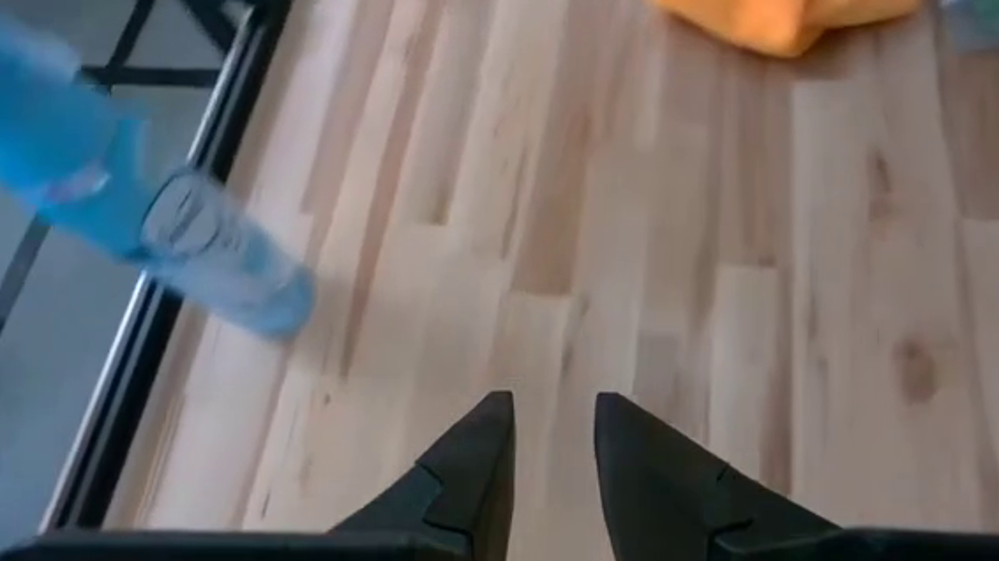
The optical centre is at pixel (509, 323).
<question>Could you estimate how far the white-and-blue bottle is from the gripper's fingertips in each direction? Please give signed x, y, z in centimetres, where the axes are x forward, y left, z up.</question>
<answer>10.2, 18.1, 8.9</answer>
